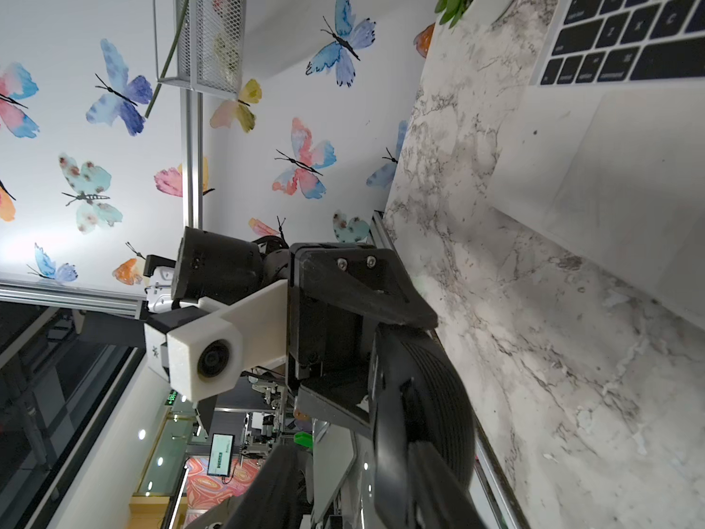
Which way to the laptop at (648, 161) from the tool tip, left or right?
Right
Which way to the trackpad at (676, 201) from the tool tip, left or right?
Right
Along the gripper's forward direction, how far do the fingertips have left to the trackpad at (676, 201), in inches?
3.8 inches
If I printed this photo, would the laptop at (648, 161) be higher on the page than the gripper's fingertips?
Yes
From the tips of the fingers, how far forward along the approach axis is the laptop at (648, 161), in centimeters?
12.0 centimeters
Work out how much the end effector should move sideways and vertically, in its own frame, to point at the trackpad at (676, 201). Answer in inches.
6.2 inches to the right; 2.0 inches up
